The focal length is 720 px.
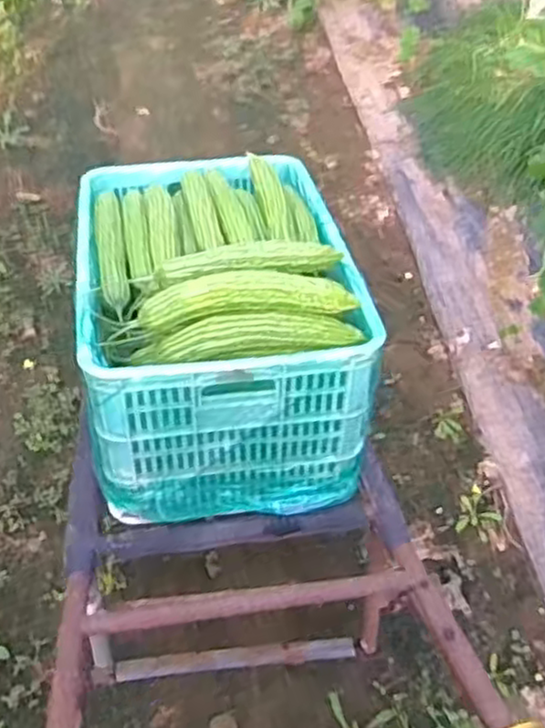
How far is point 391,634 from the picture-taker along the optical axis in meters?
1.48

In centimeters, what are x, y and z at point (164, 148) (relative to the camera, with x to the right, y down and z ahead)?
(-35.7, -70.8, 237.6)

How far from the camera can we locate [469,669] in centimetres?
89.5

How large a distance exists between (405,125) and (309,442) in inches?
76.12

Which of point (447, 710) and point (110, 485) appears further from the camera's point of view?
point (447, 710)

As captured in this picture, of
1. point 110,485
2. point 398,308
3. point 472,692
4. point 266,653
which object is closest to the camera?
point 472,692

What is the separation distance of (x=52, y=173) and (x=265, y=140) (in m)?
0.76

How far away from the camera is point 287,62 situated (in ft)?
8.78

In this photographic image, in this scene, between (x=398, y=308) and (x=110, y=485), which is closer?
(x=110, y=485)

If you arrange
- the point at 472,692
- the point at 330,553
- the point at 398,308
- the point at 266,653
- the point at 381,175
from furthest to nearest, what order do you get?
the point at 381,175 → the point at 398,308 → the point at 330,553 → the point at 266,653 → the point at 472,692

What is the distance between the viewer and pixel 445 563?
161.2 cm

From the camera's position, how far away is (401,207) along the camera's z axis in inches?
94.33

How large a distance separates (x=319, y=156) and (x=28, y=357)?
122.7cm

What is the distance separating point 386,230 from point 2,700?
168.5cm

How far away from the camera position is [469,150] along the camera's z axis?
2.55 metres

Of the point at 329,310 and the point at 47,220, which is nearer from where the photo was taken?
the point at 329,310

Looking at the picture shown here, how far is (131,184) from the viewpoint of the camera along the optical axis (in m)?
1.36

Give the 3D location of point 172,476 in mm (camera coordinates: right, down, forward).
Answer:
(-151, 170, 1071)

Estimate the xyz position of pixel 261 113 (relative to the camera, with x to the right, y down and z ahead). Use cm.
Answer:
(-4.4, -94.6, 275.5)

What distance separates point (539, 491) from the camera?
5.711 ft

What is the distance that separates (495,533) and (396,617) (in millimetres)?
333

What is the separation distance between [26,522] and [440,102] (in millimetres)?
1970

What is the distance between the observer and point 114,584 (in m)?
1.50
